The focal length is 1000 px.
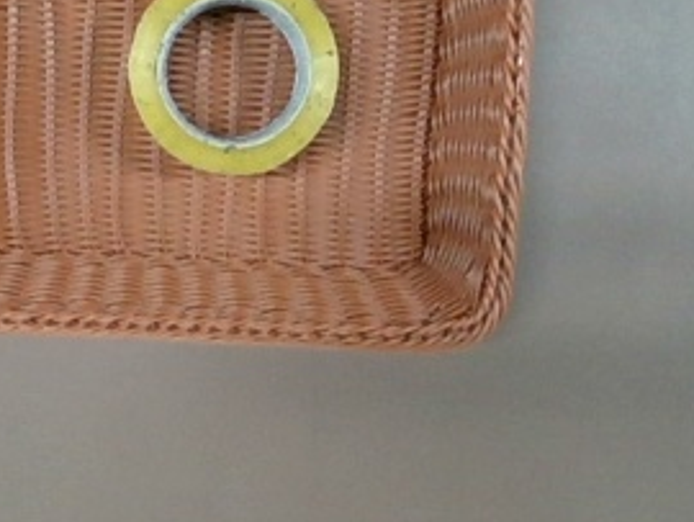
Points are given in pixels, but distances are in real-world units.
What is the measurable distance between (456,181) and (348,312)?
100 mm

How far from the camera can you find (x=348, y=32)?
590 millimetres

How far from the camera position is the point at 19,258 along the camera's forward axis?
0.576 metres

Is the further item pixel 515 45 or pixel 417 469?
pixel 417 469

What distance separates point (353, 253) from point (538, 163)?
12.6cm

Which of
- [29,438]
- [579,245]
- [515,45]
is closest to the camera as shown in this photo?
[515,45]

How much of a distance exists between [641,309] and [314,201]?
0.217 m

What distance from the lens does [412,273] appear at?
0.610 metres

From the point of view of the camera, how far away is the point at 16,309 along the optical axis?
53.5 cm

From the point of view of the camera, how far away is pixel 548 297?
2.096 feet

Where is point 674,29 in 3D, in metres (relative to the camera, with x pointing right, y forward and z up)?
(0.196, 0.628, 0.140)

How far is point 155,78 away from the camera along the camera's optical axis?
0.526 metres

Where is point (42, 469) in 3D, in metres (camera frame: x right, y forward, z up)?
(-0.188, 0.601, -0.129)

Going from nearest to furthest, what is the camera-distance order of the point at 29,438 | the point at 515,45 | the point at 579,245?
the point at 515,45 < the point at 29,438 < the point at 579,245

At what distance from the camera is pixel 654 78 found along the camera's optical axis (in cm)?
63.0

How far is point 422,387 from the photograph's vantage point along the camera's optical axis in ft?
2.078

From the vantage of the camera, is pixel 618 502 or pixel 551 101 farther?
pixel 618 502

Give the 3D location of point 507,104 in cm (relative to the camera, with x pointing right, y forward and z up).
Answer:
(8.5, 55.1, 8.5)

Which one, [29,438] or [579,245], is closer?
[29,438]

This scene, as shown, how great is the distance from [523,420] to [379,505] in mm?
105

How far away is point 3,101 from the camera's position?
0.565 m

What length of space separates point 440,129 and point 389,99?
3.5 cm

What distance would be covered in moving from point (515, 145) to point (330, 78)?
0.350ft
